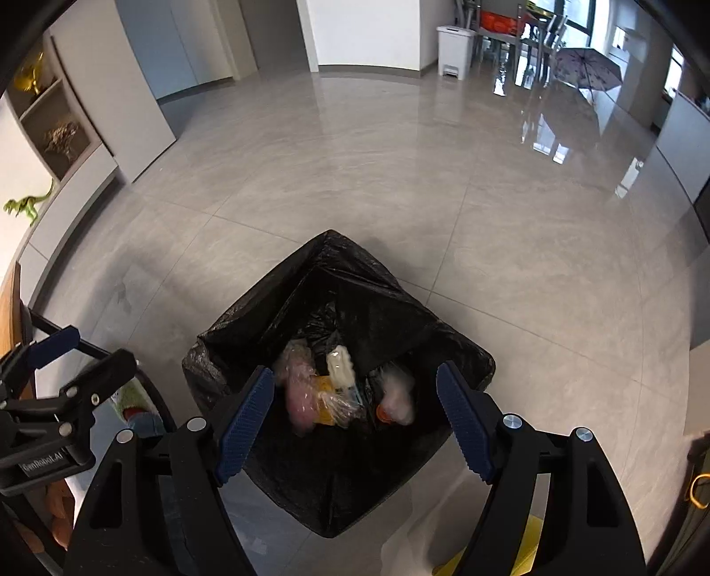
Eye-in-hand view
Camera-wise, the surface at (x=294, y=222) or the surface at (x=502, y=349), which is closer?

The surface at (x=502, y=349)

What's the range from the camera to the surface at (x=142, y=260)? Round it.

74 centimetres

What is the depth value of the surface at (x=388, y=176)? Round it.

77 centimetres

Estimate the camera's range to the surface at (x=365, y=446). Round it.

42 centimetres

Of the two, the surface at (x=513, y=316) and the surface at (x=321, y=260), which is closest to the camera?

The surface at (x=321, y=260)

